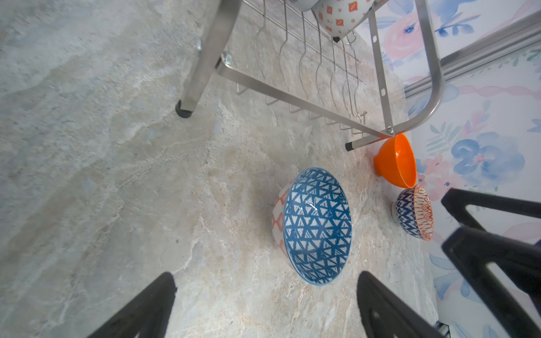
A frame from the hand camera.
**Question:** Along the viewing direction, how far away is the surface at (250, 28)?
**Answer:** roughly 10.5 in

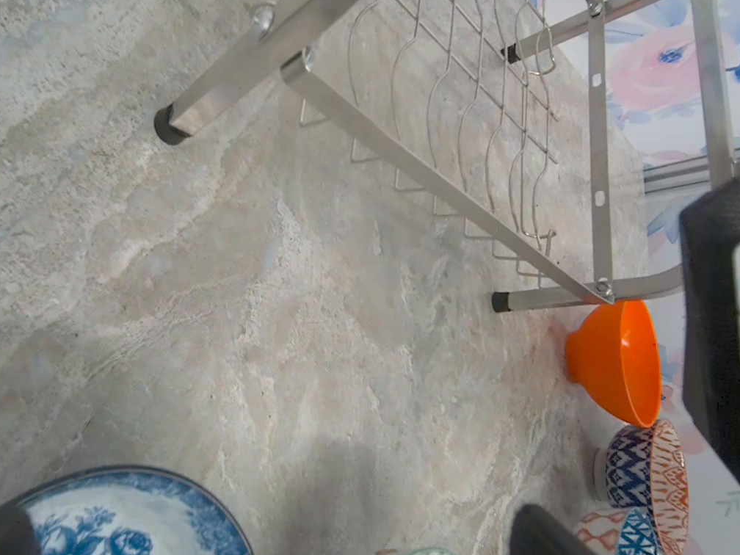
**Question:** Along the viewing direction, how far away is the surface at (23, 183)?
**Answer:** roughly 6.3 in

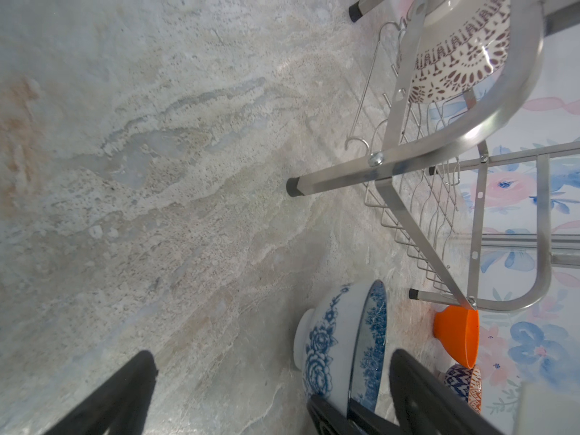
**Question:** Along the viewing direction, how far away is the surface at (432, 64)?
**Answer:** roughly 8.8 in

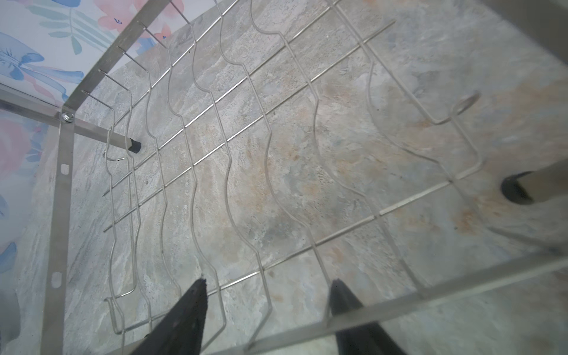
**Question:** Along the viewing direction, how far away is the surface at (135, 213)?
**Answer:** roughly 10.3 in

